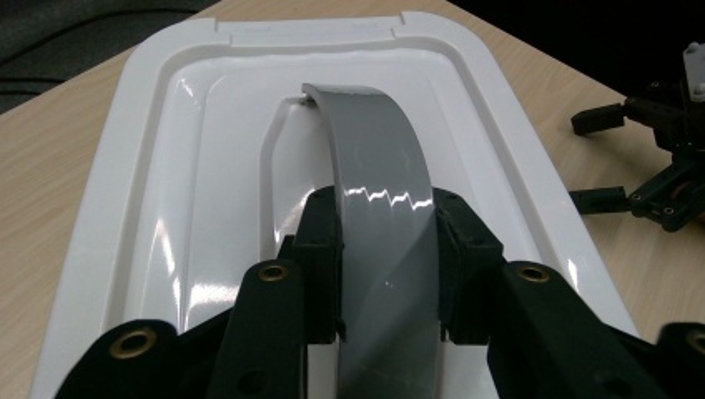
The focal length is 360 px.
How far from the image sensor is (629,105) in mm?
321

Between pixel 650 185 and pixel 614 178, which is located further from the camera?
pixel 614 178

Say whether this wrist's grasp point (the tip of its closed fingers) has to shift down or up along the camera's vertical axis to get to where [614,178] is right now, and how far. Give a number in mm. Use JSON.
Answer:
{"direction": "up", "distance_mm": 27}

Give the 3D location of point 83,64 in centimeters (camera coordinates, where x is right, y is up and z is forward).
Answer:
(-89.0, 45.0, 118.5)

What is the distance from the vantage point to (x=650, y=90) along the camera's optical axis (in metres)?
0.32

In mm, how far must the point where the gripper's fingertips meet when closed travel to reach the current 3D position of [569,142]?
321

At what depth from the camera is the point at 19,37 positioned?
47.47 inches

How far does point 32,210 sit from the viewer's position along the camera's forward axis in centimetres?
26.4

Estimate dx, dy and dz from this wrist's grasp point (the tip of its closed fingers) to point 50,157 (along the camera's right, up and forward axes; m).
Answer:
(-0.252, 0.042, 0.174)

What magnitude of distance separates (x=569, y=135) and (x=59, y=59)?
4.919 feet

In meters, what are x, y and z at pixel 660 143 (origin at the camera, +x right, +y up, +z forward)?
(0.274, 0.050, 0.318)

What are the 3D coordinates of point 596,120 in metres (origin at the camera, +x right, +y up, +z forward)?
(0.231, 0.075, 0.339)

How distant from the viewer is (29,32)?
122.5cm

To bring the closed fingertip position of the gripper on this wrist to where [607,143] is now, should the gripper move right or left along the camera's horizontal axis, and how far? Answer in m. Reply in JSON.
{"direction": "right", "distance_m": 0.245}

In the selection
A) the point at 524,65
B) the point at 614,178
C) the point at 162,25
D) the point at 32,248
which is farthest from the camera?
the point at 162,25

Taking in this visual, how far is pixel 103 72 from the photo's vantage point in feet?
1.11

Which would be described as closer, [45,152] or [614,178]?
[45,152]

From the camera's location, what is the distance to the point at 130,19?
4.321 feet

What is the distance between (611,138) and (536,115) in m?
0.08

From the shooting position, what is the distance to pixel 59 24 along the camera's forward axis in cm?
126.0

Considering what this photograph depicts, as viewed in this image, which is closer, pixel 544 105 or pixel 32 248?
pixel 32 248

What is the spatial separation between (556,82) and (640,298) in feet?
0.78

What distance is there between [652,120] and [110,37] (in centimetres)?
154.6

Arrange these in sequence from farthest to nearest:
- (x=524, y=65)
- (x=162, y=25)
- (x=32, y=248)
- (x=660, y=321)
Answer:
(x=162, y=25)
(x=524, y=65)
(x=660, y=321)
(x=32, y=248)

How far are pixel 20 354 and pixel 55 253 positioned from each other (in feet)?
0.21

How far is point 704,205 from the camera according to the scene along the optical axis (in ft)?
0.83
